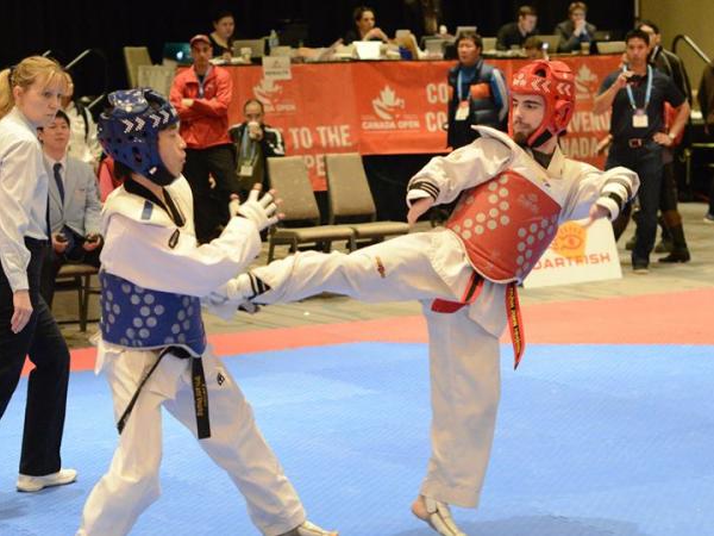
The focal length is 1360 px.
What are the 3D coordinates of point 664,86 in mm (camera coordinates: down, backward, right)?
(-1494, -11294, 2531)

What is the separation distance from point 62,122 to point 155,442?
3468 millimetres

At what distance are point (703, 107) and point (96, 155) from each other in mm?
7381

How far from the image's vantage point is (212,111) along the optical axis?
11.7m

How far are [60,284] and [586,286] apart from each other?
13.7 ft

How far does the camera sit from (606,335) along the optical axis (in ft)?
29.4

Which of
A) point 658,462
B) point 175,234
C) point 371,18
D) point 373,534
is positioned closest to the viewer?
point 175,234

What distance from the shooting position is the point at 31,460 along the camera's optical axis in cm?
556

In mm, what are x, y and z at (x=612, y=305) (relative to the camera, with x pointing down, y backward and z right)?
(276, -10090, 1878)

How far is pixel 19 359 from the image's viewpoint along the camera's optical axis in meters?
5.13

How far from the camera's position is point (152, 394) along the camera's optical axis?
4189 millimetres

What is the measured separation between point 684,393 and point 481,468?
2.76 metres

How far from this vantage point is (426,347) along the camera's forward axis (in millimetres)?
8631

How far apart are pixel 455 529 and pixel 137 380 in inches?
52.2

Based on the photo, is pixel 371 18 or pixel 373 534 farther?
pixel 371 18

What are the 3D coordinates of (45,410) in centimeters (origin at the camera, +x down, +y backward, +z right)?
(58, -552, -127)

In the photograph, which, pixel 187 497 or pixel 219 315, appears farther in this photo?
pixel 187 497

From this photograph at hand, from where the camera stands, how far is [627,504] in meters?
5.29

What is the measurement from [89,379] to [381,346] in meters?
1.91

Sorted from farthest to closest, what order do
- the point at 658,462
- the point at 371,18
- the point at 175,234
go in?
the point at 371,18
the point at 658,462
the point at 175,234

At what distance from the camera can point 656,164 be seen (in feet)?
37.2

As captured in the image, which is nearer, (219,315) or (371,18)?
(219,315)

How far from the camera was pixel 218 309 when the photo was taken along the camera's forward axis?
14.3 feet
